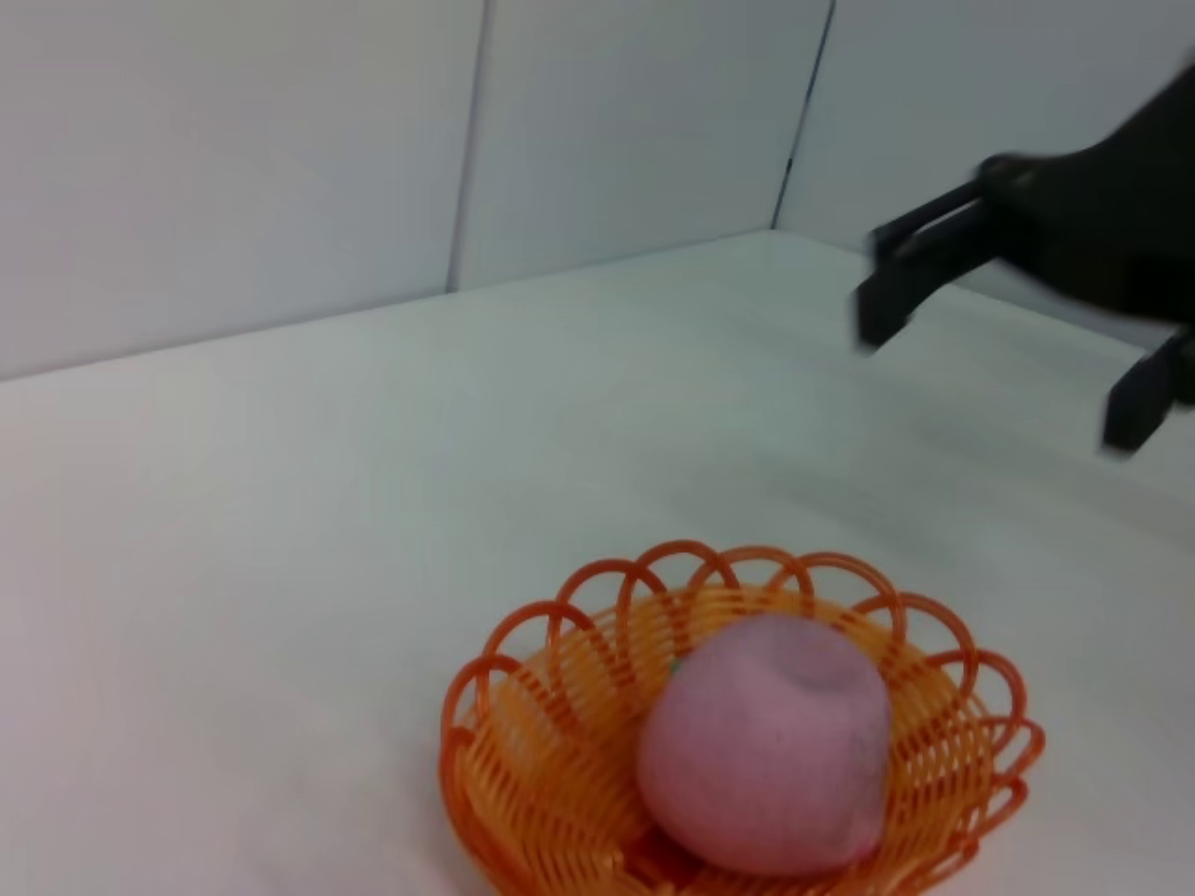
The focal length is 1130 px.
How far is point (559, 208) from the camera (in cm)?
66.5
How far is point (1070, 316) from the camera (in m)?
0.81
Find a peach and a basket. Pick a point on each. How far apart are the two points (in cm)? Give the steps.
Peach: at (766, 742), depth ~ 25.7 cm
Basket: at (505, 689), depth ~ 28.4 cm
Difference across the image ~ 6.1 cm
Depth difference = 28.4 - 25.7 = 2.7 cm
Total distance = sqrt(difference across the image**2 + depth difference**2) = sqrt(6.1**2 + 2.7**2) = 6.7 cm
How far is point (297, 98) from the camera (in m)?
0.49
